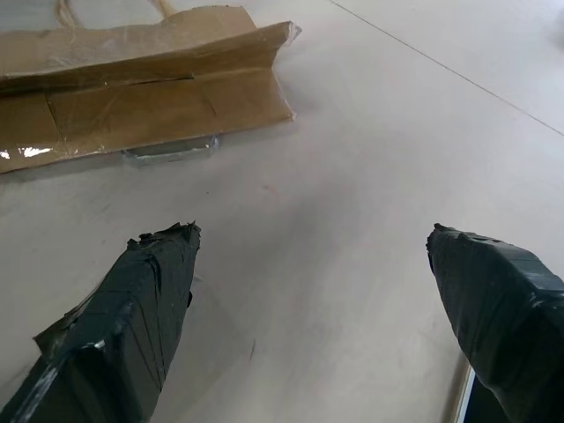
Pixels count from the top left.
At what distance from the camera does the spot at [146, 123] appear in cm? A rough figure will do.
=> Estimated at 21 centimetres.
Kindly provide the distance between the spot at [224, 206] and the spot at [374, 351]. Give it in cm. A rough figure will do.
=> approx 11 centimetres
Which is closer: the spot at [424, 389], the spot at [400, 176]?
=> The spot at [424, 389].
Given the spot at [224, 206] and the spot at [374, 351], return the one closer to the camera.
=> That's the spot at [374, 351].
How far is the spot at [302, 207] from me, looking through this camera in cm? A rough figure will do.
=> Approximately 20 centimetres.
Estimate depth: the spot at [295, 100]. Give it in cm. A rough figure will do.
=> Close to 25 centimetres.
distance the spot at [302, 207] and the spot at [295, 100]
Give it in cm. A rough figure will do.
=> 9 centimetres
